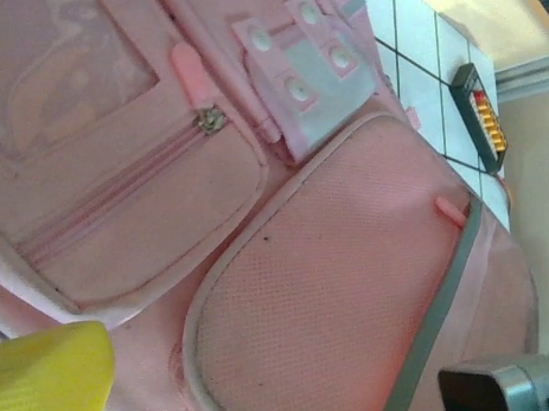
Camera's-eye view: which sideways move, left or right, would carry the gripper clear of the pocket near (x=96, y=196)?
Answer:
right
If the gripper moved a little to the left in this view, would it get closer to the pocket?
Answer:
yes
